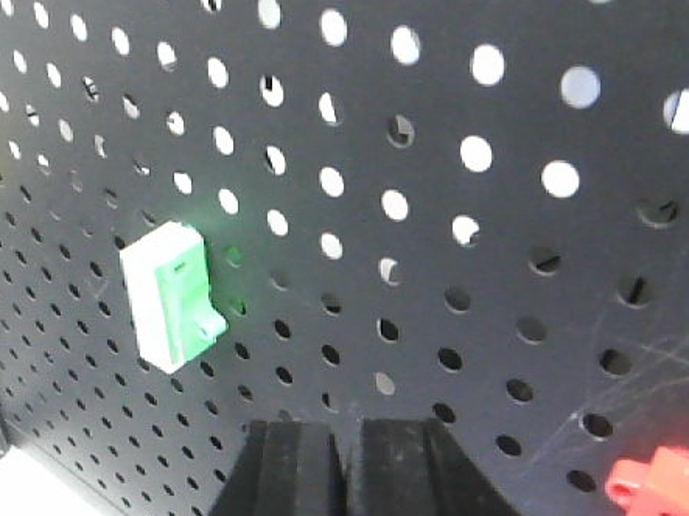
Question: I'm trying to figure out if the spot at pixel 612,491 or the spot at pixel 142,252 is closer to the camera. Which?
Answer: The spot at pixel 612,491.

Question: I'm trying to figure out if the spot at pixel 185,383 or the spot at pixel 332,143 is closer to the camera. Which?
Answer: The spot at pixel 332,143.

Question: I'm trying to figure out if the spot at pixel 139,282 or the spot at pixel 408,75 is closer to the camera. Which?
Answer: The spot at pixel 408,75.

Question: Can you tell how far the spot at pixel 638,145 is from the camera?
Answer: 0.134 m.

